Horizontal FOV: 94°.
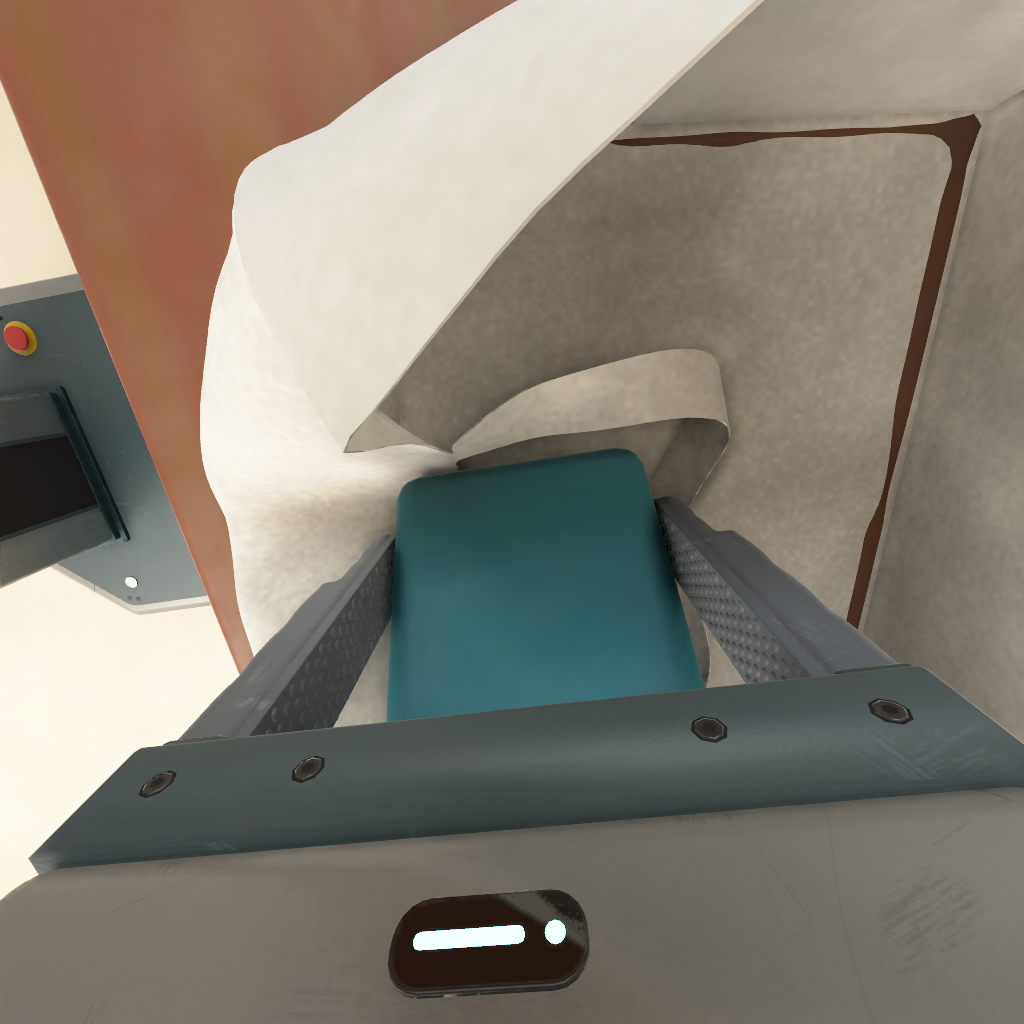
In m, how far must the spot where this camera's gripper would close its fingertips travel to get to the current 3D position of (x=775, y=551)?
0.146

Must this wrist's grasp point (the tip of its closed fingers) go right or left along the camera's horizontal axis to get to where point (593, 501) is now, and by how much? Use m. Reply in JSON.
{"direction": "right", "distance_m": 0.026}

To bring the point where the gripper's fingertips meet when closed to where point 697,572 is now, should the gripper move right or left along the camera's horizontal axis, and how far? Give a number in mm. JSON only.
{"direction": "right", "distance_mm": 52}

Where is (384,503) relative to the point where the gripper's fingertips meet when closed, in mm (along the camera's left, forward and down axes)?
(69, 23, -17)

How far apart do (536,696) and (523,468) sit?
0.298 feet

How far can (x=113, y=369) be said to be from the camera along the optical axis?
0.711 m

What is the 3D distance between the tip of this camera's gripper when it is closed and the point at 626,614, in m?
0.060

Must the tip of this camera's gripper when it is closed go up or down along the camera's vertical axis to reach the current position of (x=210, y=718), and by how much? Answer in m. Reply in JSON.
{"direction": "down", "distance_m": 0.032}

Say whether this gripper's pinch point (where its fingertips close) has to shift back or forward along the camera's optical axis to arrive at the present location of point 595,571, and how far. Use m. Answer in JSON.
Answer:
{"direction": "back", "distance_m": 0.036}

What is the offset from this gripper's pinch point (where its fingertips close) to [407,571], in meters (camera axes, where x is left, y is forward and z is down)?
(0.047, -0.025, 0.010)

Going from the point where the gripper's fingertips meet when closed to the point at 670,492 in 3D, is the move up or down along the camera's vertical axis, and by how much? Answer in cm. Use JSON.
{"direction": "up", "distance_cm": 2.3}

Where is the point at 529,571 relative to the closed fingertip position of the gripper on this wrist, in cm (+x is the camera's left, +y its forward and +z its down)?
(0.0, -3.2, 0.9)

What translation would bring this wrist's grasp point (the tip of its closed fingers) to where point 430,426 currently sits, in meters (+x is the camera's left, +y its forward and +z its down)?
(0.047, 0.026, -0.055)

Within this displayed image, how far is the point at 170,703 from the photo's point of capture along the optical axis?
1228mm

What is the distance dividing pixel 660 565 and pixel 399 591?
9.8 cm

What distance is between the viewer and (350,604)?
15.1 centimetres

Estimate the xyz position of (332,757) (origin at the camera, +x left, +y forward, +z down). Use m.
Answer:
(0.027, 0.072, 0.037)

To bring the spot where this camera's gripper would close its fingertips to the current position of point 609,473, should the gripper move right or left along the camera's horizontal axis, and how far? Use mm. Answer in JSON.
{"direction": "right", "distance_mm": 33}

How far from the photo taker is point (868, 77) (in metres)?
0.175

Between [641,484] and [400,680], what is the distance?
117 mm
